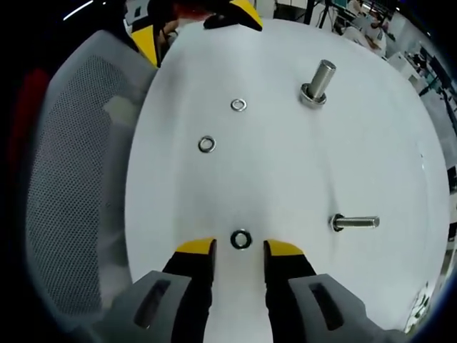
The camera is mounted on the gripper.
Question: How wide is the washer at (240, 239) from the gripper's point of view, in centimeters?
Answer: 1.9

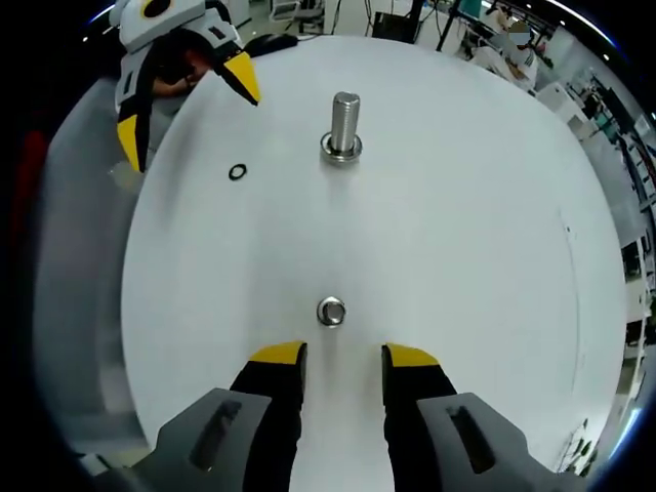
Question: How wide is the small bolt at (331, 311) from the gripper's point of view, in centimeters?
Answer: 2.0

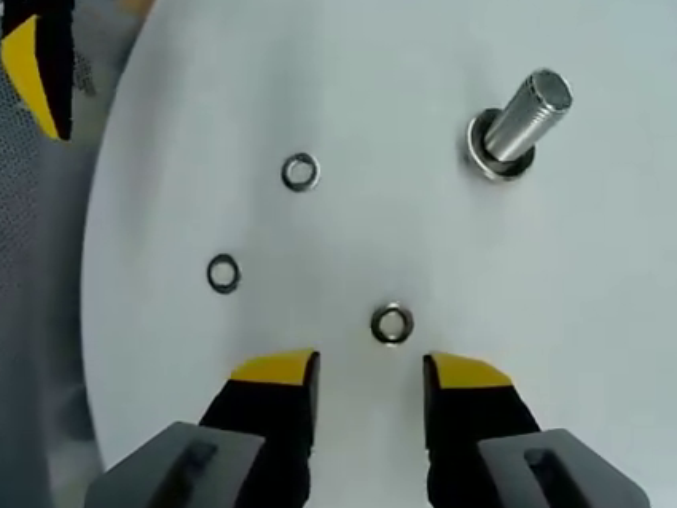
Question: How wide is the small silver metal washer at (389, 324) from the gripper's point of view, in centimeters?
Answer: 1.9

